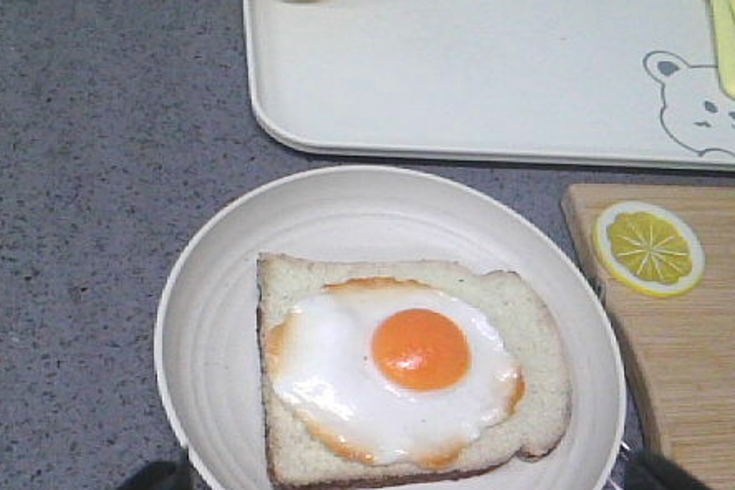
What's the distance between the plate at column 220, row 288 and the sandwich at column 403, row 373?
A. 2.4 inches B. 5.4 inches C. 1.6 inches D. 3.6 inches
D

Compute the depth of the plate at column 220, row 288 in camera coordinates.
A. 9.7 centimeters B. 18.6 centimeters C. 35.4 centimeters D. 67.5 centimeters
C

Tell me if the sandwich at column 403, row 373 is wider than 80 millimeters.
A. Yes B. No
A

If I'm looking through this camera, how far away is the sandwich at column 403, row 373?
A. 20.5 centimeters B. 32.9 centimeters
B

